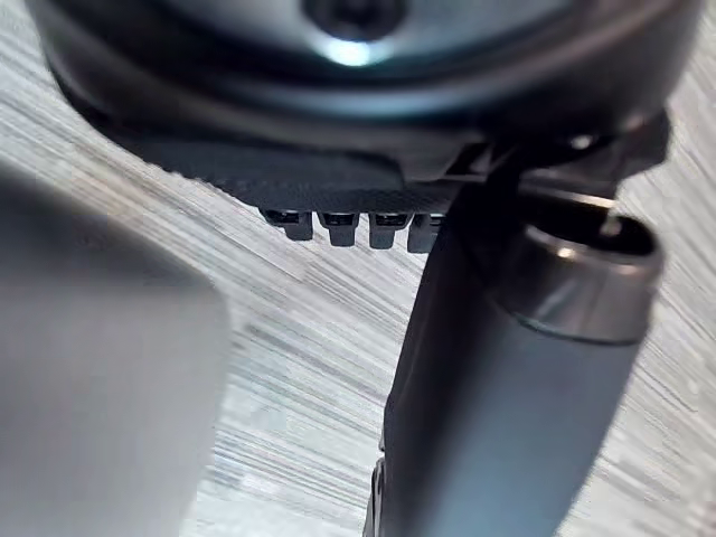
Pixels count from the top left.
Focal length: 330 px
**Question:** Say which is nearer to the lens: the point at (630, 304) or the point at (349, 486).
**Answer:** point at (630, 304)

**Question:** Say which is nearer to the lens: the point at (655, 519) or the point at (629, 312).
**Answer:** point at (629, 312)

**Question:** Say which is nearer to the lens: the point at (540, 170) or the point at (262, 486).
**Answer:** point at (540, 170)

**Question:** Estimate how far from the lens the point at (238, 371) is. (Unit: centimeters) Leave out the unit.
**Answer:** 54.7

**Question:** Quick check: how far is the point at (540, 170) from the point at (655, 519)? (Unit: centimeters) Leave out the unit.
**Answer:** 151.4

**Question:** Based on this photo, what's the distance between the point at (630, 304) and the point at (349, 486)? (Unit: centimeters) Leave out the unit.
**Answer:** 68.9

